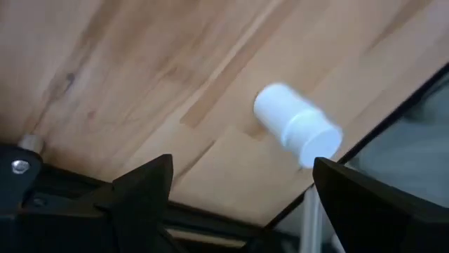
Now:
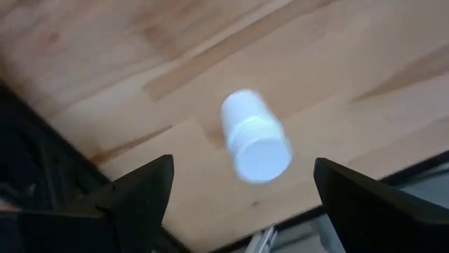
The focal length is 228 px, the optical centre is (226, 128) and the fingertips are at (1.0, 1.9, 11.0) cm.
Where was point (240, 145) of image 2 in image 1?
[300, 145]
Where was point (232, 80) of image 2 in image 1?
[255, 82]
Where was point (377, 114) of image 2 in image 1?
[386, 56]
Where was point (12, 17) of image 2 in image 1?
[50, 116]
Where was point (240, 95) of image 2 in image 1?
[269, 91]
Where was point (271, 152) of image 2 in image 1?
[327, 139]
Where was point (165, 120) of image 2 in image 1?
[208, 138]
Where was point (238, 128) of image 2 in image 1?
[289, 128]
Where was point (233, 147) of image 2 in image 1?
[289, 146]
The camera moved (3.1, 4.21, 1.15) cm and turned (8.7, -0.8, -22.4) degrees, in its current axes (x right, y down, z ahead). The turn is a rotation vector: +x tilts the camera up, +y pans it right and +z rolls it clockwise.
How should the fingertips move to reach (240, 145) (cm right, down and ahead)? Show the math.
In image 1: (300, 145)
Lens distortion: small
With the camera's turn undone = (300, 145) rotated by (-8.7, 0.8, 22.4) degrees = (287, 209)
Parallax in y = 209 - 145 = 64 px
Pixels from centre = 209 - 128 = 81 px
Depth = (focal length · move down - pixels from centre · move ahead) / parallax = (228 · 4.21 - 81 · 1.15) / 64 = (959.88 - 93.15) / 64 = 866.73 / 64 = 13.5 cm
Right of the camera = (x - centre x) · depth / focal length = (240 - 226) · 13.5 / 228 = 0.8 cm
Down from the camera = (y - centre y) · depth / focal length = (145 - 128) · 13.5 / 228 = 1.0 cm
Offset = (right, down, depth) - fingertips = (0.8, 1.0, 13.5) - (1.0, 1.9, 11.0) = (-0.2, -0.9, 2.5) cm
Between the fingers? no
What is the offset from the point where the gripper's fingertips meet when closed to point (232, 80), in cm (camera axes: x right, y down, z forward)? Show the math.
In image 1: (255, 82)
Lens distortion: small
With the camera's turn undone = (255, 82) rotated by (-8.7, 0.8, 22.4) degrees = (266, 131)
Parallax in y = 131 - 80 = 51 px
Pixels from centre = 131 - 128 = 3 px
Depth = (focal length · move down - pixels from centre · move ahead) / parallax = (228 · 4.21 - 3 · 1.15) / 51 = (959.88 - 3.45) / 51 = 956.43 / 51 = 18.8 cm
Right of the camera = (x - centre x) · depth / focal length = (232 - 226) · 18.8 / 228 = 0.5 cm
Down from the camera = (y - centre y) · depth / focal length = (80 - 128) · 18.8 / 228 = -4.0 cm
Offset = (right, down, depth) - fingertips = (0.5, -4.0, 18.8) - (1.0, 1.9, 11.0) = (-0.5, -5.9, 7.8) cm
Between the fingers? no
